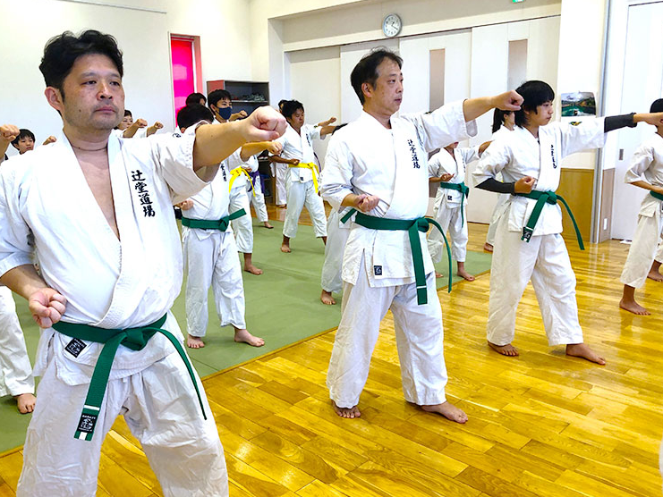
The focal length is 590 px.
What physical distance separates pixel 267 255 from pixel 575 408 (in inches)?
145

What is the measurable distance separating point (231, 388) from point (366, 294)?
3.04 feet

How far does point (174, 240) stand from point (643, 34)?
5707 millimetres

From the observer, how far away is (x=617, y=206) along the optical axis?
20.1 feet

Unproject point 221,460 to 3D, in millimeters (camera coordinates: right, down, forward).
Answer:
(-307, 593, 1645)

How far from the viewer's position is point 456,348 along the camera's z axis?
337cm

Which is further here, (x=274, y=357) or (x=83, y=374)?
(x=274, y=357)

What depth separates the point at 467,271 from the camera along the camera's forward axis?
5.05 meters

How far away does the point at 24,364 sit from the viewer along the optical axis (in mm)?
2734

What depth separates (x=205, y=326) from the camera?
136 inches

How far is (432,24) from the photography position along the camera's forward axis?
739 centimetres

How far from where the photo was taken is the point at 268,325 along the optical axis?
3825 millimetres

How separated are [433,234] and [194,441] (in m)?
3.79

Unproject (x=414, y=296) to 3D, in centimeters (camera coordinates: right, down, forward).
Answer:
(35, 20, 250)

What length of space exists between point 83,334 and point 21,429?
4.63 ft

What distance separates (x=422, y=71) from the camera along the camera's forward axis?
25.0 ft

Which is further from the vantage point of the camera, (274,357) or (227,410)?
(274,357)

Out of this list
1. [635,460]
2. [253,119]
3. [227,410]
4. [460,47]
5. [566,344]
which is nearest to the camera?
[253,119]

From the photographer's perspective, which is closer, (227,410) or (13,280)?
(13,280)

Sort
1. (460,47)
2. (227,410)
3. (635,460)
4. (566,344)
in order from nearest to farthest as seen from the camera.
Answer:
(635,460) → (227,410) → (566,344) → (460,47)

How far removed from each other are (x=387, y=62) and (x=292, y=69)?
754cm

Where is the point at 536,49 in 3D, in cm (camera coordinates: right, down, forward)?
(225, -219, 645)

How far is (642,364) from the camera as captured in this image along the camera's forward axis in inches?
121
